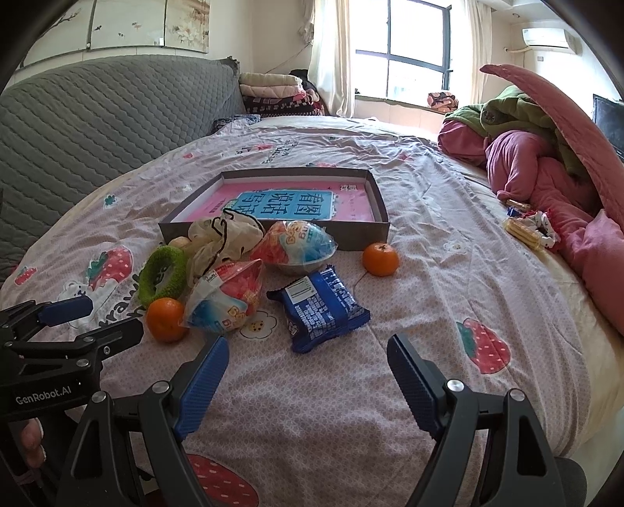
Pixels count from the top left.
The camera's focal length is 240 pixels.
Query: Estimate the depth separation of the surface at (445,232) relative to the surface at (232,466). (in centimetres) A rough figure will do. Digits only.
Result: 21
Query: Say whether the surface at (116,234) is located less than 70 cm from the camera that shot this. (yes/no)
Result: Yes
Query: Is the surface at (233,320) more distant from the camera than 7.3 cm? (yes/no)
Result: Yes
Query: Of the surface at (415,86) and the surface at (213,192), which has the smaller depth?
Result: surface at (213,192)
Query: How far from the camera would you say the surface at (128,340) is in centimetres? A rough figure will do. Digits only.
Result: 12
